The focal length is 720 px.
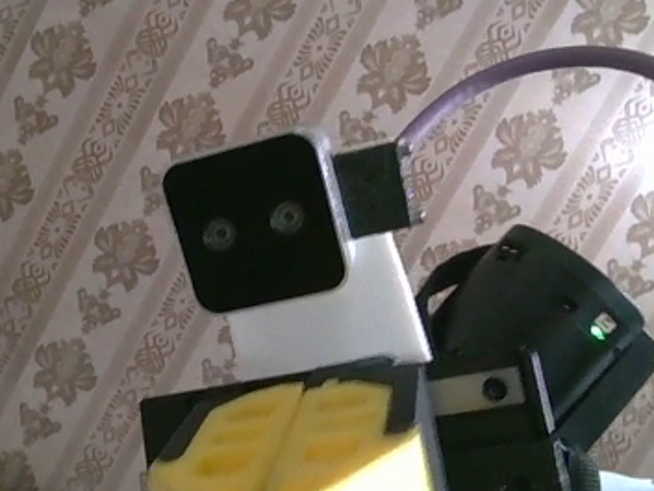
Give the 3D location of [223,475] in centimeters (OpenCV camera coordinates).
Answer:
(-1.9, 4.1, 12.6)

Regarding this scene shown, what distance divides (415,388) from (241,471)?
3.9cm

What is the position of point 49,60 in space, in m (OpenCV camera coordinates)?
(-0.266, -0.177, 0.670)

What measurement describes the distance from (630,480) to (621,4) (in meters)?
0.49

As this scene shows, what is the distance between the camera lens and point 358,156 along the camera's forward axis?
182mm

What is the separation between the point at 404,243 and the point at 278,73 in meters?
0.20

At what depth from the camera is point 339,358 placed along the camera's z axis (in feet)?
0.63

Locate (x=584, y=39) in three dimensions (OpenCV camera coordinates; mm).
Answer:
(227, -183, 685)

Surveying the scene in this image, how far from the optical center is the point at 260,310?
187mm

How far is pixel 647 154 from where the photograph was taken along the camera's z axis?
693 mm

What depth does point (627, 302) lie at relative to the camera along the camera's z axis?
0.800ft

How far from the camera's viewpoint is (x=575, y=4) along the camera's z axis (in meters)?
0.68

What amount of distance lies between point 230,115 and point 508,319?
48.2 cm

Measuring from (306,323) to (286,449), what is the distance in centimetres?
6.4

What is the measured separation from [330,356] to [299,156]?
0.174ft

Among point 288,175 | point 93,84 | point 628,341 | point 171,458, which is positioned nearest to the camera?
point 171,458

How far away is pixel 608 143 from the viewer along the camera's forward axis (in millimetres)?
691

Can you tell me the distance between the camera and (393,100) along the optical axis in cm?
68.3

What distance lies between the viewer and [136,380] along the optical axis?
0.69 meters

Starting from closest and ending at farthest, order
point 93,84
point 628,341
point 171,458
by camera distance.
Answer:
point 171,458 < point 628,341 < point 93,84

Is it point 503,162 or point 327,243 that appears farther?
point 503,162

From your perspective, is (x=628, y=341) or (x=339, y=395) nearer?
(x=339, y=395)

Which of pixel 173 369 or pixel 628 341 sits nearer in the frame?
pixel 628 341
